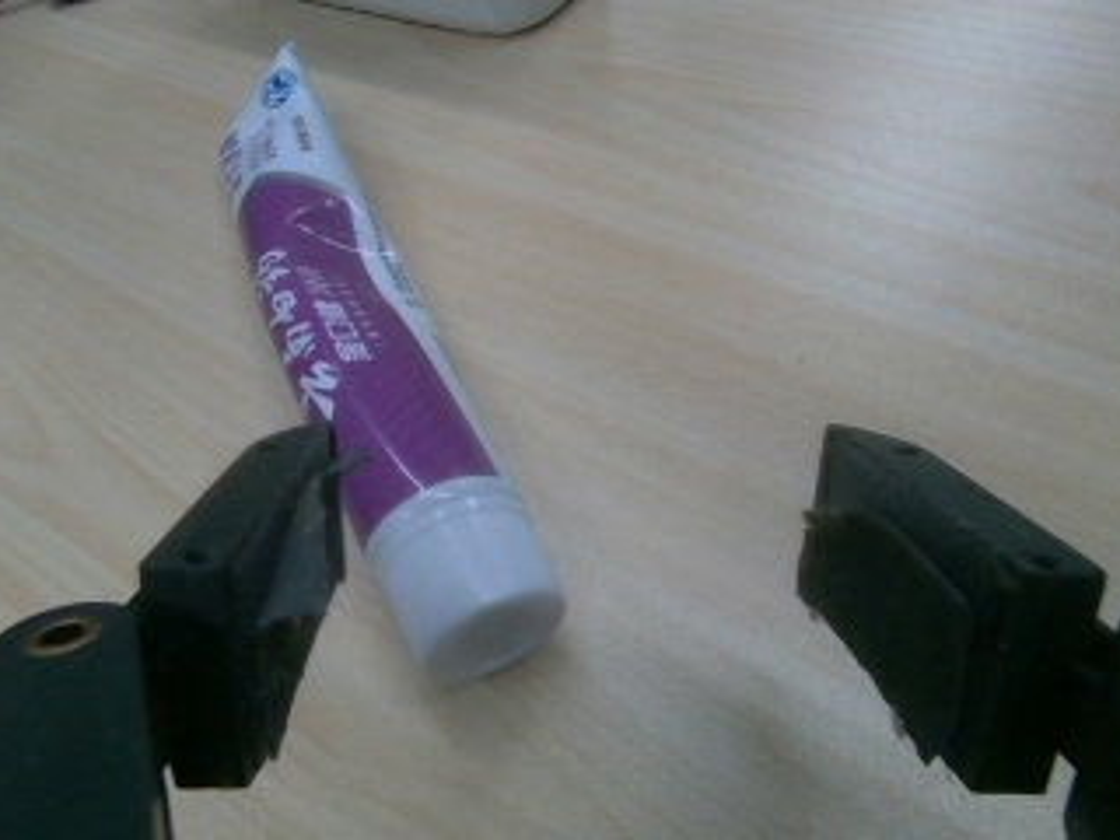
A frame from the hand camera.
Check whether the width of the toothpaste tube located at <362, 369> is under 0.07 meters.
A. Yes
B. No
A.

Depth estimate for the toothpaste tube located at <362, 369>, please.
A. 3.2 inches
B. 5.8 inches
B.

